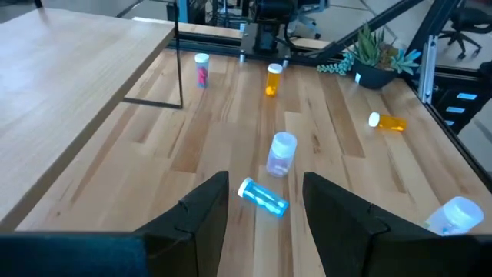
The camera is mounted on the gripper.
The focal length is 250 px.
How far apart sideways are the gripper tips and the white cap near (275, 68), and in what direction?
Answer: right by 42 millimetres
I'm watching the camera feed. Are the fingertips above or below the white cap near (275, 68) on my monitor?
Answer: below
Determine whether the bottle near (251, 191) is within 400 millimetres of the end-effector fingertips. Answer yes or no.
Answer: yes
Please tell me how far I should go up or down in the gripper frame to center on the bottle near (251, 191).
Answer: down by 114 millimetres
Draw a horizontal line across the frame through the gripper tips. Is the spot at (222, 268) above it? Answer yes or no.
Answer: no
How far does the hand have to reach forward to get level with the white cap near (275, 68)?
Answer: 405 millimetres
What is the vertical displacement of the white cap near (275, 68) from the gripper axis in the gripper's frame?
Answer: up by 21 millimetres
